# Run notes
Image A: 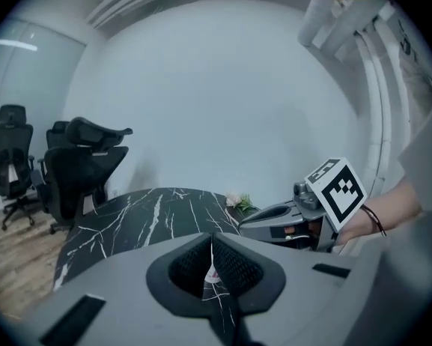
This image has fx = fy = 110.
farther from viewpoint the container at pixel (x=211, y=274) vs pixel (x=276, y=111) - pixel (x=276, y=111)
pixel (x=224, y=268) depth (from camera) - 8 cm
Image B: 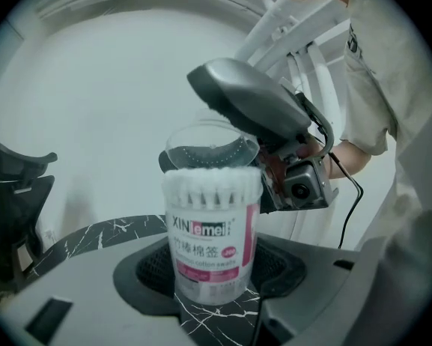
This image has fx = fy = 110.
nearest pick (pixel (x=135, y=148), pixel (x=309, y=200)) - pixel (x=309, y=200)
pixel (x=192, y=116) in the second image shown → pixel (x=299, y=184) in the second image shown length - 73 cm
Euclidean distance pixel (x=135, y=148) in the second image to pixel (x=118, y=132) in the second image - 15 cm
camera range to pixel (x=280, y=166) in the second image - 12 cm
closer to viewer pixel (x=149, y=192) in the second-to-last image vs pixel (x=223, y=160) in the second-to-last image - pixel (x=149, y=192) in the second-to-last image
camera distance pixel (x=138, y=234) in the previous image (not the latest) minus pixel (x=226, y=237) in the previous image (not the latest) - 16 cm
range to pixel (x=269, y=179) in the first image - 67 cm
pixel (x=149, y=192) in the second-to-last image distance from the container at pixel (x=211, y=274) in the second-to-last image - 48 cm
